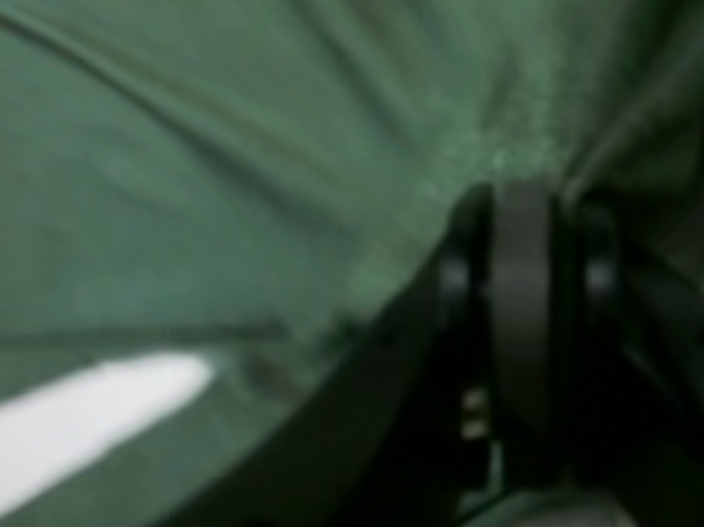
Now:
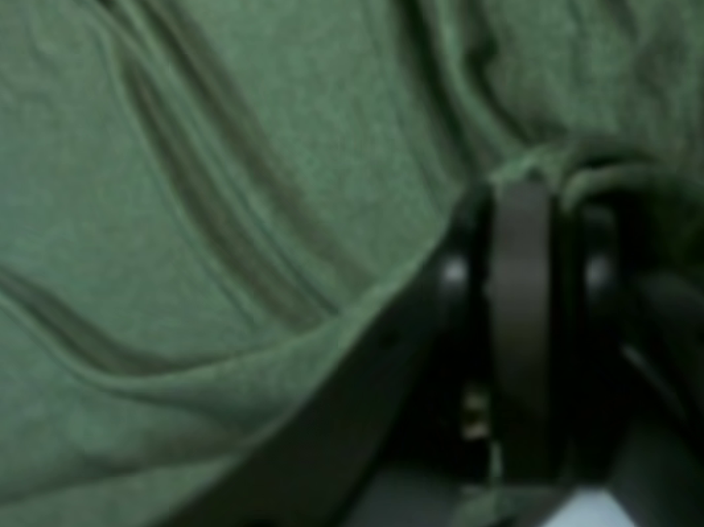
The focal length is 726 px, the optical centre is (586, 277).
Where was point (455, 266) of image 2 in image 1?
on the gripper
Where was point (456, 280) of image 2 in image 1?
on the gripper
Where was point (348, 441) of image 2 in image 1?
on the gripper
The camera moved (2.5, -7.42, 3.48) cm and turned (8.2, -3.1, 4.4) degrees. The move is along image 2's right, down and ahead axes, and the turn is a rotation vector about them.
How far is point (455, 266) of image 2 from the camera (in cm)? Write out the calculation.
Same point in image 1: it moves with the camera, so can't triangulate
Estimated depth ≈ 9.3 cm
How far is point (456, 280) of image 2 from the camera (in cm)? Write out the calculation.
Same point in image 1: it moves with the camera, so can't triangulate
Estimated depth ≈ 9.2 cm
